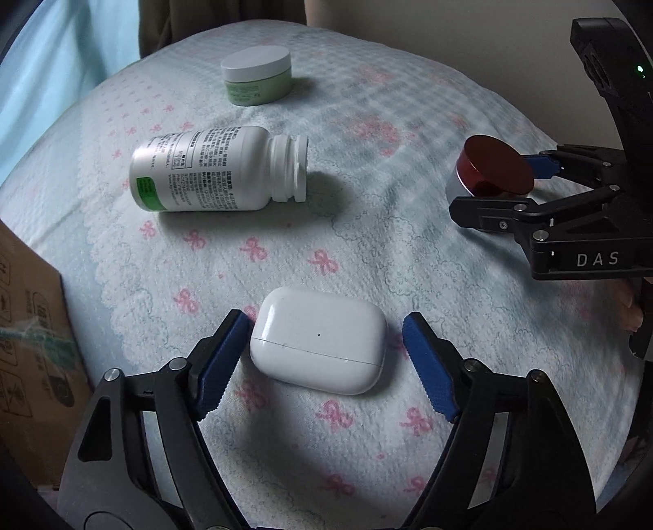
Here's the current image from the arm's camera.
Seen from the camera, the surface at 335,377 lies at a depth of 9 centimeters.
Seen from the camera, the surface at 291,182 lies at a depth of 12 centimeters.
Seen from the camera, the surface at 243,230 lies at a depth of 14 centimeters.
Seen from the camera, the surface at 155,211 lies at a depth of 13 centimeters.
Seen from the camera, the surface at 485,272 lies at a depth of 12 centimeters.
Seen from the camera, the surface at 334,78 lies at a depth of 22 centimeters.
